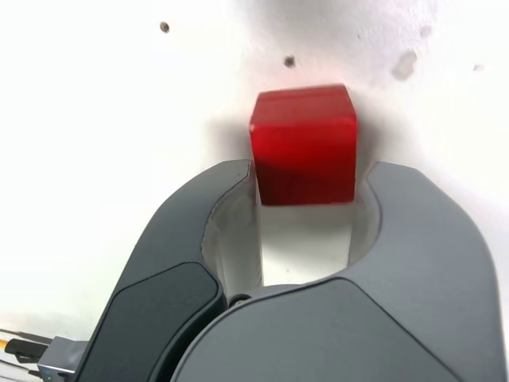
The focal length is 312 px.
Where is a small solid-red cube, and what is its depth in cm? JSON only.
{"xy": [306, 151], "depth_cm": 11.8}
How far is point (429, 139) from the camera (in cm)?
15.3
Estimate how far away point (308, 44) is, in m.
0.14
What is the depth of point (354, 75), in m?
0.14
